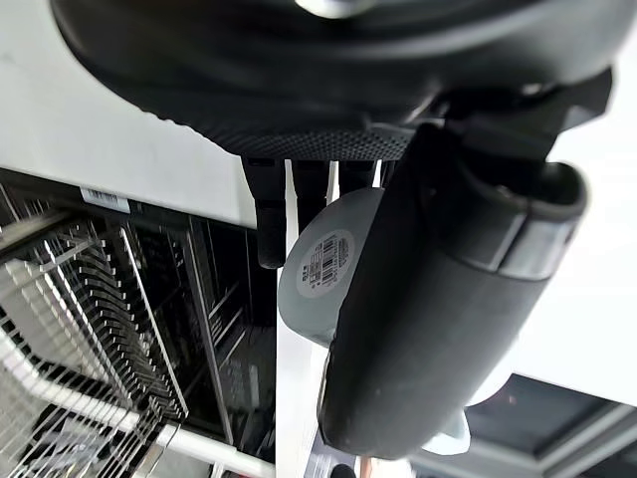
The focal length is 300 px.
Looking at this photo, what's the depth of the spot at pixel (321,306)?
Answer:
9.7 cm
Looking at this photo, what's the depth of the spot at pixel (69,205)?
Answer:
31.9 cm
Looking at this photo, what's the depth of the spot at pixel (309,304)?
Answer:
10.1 cm
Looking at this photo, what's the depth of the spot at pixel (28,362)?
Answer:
61.0 cm
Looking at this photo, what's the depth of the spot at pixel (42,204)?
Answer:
32.8 cm
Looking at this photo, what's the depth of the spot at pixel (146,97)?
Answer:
4.8 cm
